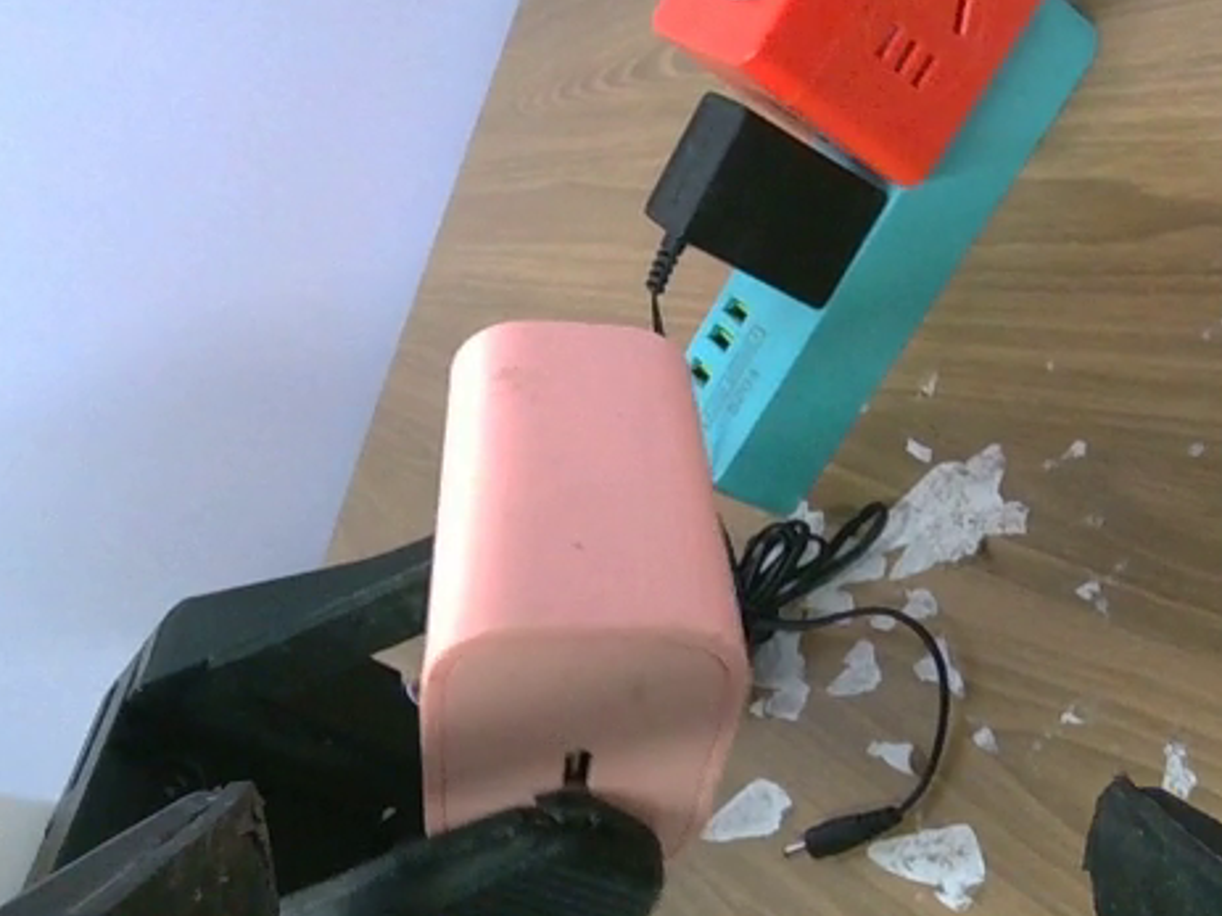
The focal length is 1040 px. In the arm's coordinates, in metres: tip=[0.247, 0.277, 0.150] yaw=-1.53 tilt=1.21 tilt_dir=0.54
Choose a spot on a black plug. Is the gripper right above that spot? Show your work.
Black plug: pixel (750, 199)
Spot straight below the gripper: (679, 850)
Gap right in the picture ≈ -0.054 m (as if seen from straight overhead; perspective puts the point's pixel right of the landing spot)
Gap up in the picture ≈ 0.166 m
Picture right, in the arm's axes = (cos(yaw), sin(yaw)) = (cos(-1.53), sin(-1.53)) = (0.041, -0.999)
Picture up, in the arm's axes = (-sin(yaw), cos(yaw)) = (0.999, 0.041)
Move = gap right × picture right + gap up × picture up = -0.054 × (0.041, -0.999) + 0.166 × (0.999, 0.041) = (0.164, 0.061) m
Target = tip + move = (0.247, 0.277) + (0.164, 0.061) = (0.411, 0.338) m
Distance to move = √(0.164² + 0.061²) = 0.175 m
Lined up (within 0.02 m)? 0.175 ≥ 0.02, so no
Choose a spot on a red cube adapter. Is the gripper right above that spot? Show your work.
Red cube adapter: pixel (877, 40)
Spot straight below the gripper: (679, 850)
Gap right in the picture ≈ -0.012 m (as if seen from straight overhead; perspective puts the point's pixel right of the landing spot)
Gap up in the picture ≈ 0.182 m
Picture right, in the arm's axes = (cos(yaw), sin(yaw)) = (cos(-1.53), sin(-1.53)) = (0.041, -0.999)
Picture up, in the arm's axes = (-sin(yaw), cos(yaw)) = (0.999, 0.041)
Move = gap right × picture right + gap up × picture up = -0.012 × (0.041, -0.999) + 0.182 × (0.999, 0.041) = (0.181, 0.019) m
Target = tip + move = (0.247, 0.277) + (0.181, 0.019) = (0.428, 0.296) m
Distance to move = √(0.181² + 0.019²) = 0.182 m
Lined up (within 0.02 m)? 0.182 ≥ 0.02, so no
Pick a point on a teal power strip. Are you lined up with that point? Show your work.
Teal power strip: pixel (785, 370)
Spot straight below the gripper: (679, 850)
Gap right in the picture ≈ -0.082 m (as if seen from straight overhead; perspective puts the point's pixel right of the landing spot)
Gap up in the picture ≈ 0.147 m
Picture right, in the arm's axes = (cos(yaw), sin(yaw)) = (cos(-1.53), sin(-1.53)) = (0.041, -0.999)
Picture up, in the arm's axes = (-sin(yaw), cos(yaw)) = (0.999, 0.041)
Move = gap right × picture right + gap up × picture up = -0.082 × (0.041, -0.999) + 0.147 × (0.999, 0.041) = (0.143, 0.088) m
Target = tip + move = (0.247, 0.277) + (0.143, 0.088) = (0.390, 0.365) m
Distance to move = √(0.143² + 0.088²) = 0.168 m
Lined up (within 0.02 m)? 0.168 ≥ 0.02, so no
